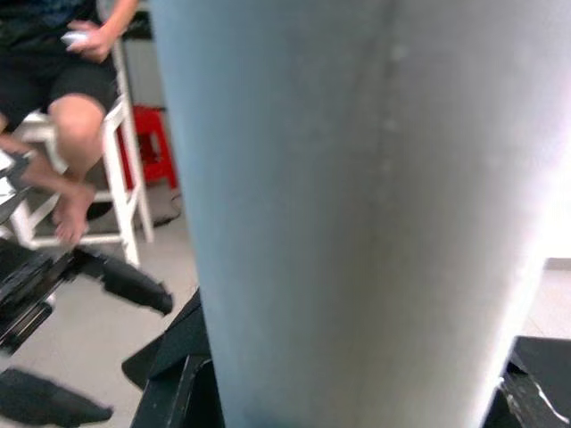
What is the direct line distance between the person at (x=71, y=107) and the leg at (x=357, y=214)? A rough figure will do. Approximately 1.11 m.
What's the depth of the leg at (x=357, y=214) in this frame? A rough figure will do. Approximately 0.05 m.
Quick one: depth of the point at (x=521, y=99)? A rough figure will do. Approximately 0.04 m.
